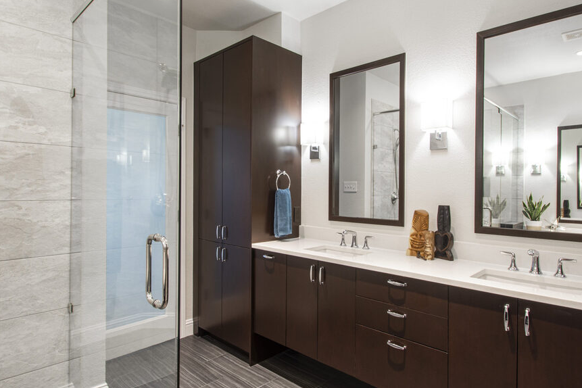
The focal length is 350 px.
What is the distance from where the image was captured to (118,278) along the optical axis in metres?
1.43

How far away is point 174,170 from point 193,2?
228 centimetres

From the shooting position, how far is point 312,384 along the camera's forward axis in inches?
94.4

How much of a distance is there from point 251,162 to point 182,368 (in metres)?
1.67

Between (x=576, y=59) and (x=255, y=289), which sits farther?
(x=255, y=289)

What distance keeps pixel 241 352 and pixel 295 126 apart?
6.48ft

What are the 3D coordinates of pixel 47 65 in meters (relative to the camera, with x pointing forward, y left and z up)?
(1.90, 1.33, 0.69)

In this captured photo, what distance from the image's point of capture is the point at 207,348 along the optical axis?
2.93 meters

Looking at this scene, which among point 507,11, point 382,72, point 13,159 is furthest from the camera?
point 382,72

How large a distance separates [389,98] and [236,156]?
123 centimetres

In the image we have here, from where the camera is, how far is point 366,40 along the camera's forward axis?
109 inches

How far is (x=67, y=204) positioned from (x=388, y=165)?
211cm

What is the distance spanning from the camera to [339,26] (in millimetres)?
2926

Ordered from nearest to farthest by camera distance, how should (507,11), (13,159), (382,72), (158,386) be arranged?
(158,386) → (13,159) → (507,11) → (382,72)

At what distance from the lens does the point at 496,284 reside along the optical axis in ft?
5.28

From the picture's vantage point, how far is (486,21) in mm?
2196

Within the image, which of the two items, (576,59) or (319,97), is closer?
(576,59)

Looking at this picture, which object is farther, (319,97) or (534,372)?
(319,97)

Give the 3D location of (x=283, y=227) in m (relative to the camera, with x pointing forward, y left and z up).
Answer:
(2.85, 0.06, -0.28)

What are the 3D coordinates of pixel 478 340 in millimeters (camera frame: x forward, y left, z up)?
(1618, -862, -675)

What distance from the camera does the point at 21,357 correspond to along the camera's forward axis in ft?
5.86

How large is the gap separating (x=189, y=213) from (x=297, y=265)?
4.42 ft

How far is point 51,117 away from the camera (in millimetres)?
1909
